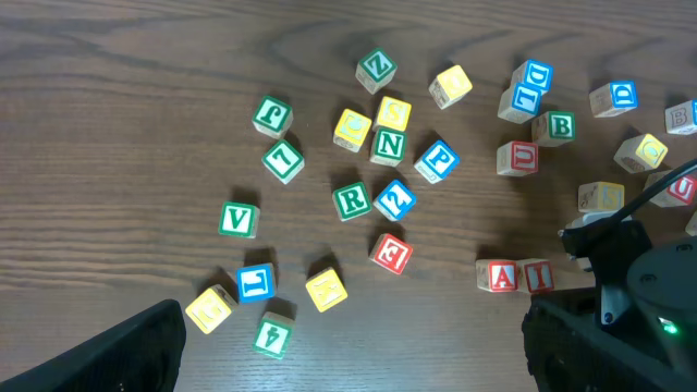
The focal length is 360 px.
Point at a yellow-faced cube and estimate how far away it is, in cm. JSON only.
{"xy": [352, 130], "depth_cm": 35.2}
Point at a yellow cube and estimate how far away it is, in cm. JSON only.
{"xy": [325, 288], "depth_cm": 33.0}
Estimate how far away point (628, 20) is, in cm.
43.8
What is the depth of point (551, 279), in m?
0.346
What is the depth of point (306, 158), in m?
0.374
